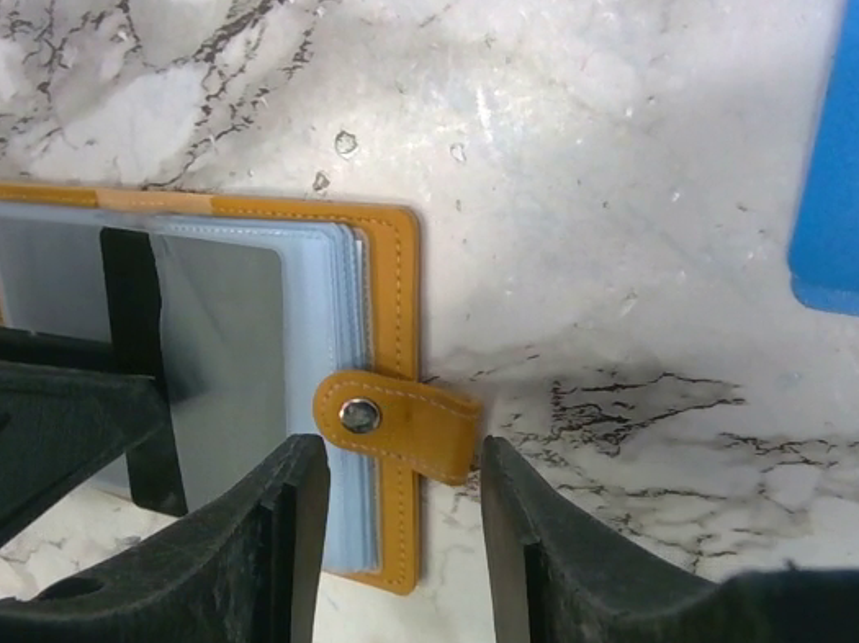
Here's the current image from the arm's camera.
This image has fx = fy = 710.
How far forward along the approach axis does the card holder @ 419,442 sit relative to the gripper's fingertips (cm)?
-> 1.2 centimetres
